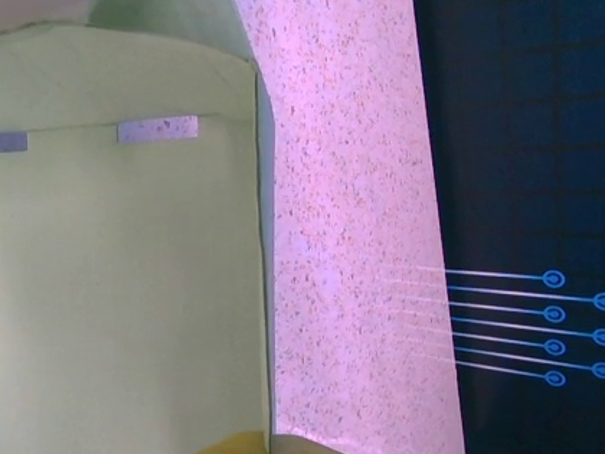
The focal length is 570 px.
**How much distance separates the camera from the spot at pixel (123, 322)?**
It's roughly 14 cm from the lens.

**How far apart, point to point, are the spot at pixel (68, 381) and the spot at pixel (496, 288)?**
45 cm or so.

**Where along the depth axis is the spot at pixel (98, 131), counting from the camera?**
The spot at pixel (98, 131) sits about 14 cm away.

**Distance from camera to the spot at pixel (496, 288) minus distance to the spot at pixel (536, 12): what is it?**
I'd say 12 cm.

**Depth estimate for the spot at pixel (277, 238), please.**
The camera is 29 cm from the spot at pixel (277, 238).

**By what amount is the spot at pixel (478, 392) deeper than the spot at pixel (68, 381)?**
That's about 45 cm.

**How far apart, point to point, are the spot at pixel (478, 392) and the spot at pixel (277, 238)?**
I get 40 cm.

